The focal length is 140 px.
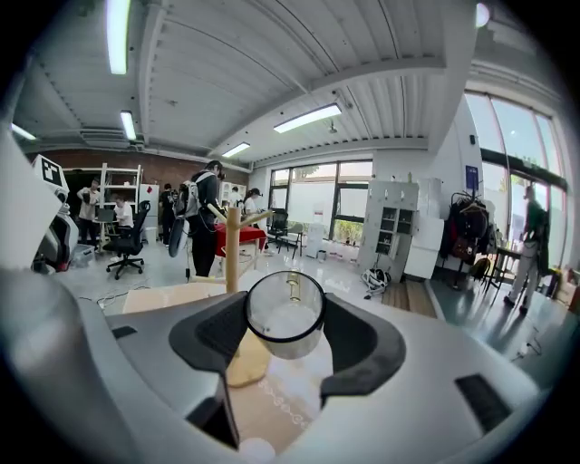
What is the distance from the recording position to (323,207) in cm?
345.3

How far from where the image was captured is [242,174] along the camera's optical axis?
15.822ft

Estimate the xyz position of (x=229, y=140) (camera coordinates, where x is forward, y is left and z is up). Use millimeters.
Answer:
(3030, 1518, 2278)

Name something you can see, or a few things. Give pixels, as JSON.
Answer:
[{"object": "cup", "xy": [286, 317]}]

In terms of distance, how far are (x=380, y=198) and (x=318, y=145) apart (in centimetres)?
215.5

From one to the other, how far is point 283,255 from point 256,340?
3075 millimetres

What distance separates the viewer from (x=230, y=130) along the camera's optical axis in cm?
269.1

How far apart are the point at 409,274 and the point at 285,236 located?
2936 mm

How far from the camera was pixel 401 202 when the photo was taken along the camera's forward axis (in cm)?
198.2

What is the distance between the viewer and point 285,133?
283.8 centimetres

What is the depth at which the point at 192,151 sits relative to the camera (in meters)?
3.483

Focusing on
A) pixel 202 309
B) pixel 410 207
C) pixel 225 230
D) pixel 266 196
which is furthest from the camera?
pixel 266 196

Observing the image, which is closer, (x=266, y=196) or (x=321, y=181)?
(x=321, y=181)

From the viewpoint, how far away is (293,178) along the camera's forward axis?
4.271 metres

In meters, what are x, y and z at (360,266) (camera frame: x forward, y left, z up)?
(2.500, -1.428, -0.756)

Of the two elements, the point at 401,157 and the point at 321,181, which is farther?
the point at 321,181

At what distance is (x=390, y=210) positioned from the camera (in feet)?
7.022

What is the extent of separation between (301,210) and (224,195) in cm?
251.5
